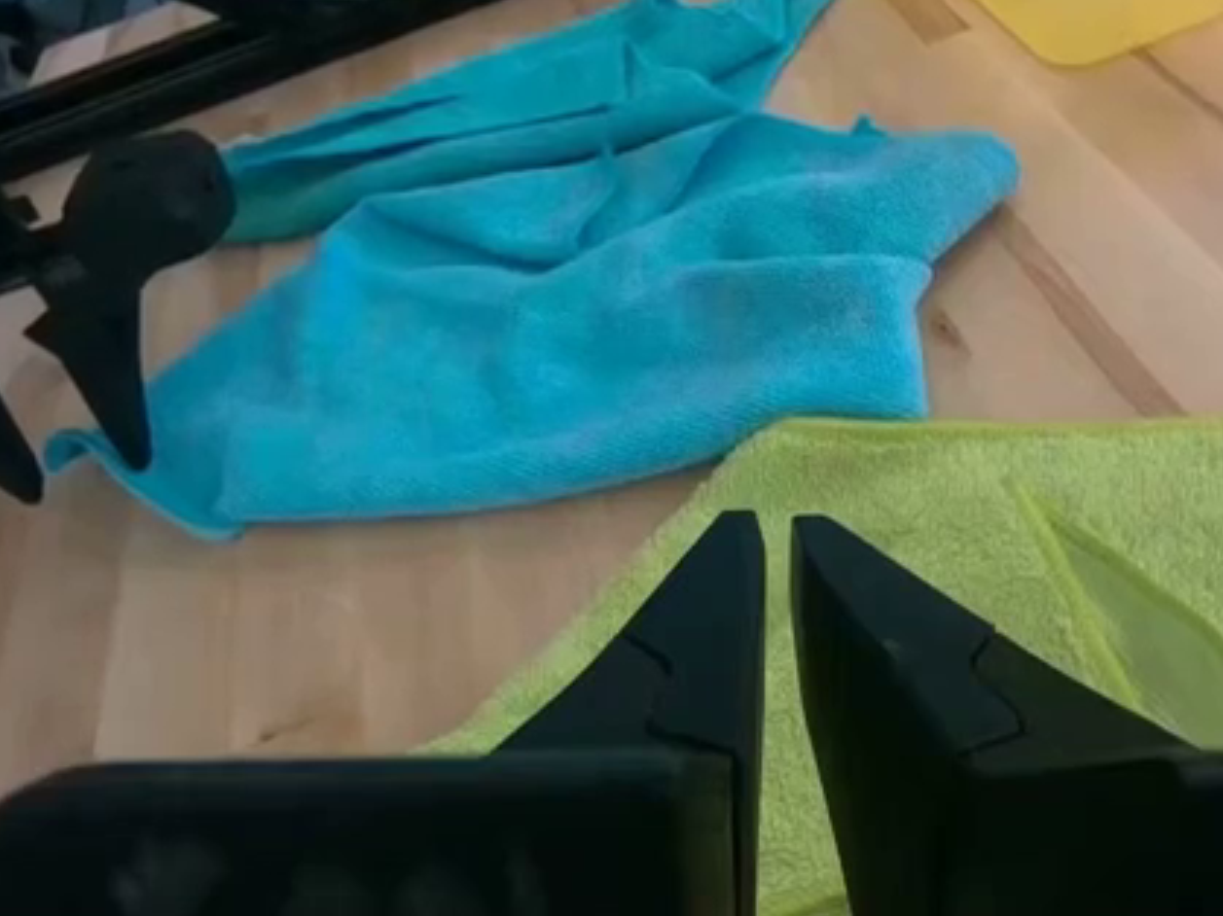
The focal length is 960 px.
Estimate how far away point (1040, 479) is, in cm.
27.6
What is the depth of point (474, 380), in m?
0.350
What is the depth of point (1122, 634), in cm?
23.7
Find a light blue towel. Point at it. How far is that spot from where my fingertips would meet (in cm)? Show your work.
Where the fingertips would meet: pixel (798, 551), depth ~ 10.9 cm
Light blue towel: pixel (617, 272), depth ~ 35.3 cm
Forward = object depth - fingertip depth = 35.3 - 10.9 = 24.4 cm
Right of the fingertips ~ -4.3 cm
Down from the fingertips ~ -6.2 cm
Straight-line distance = sqrt(forward**2 + right**2 + down**2) = sqrt(24.4**2 + (-4.3)**2 + (-6.2)**2) = 25.5 cm
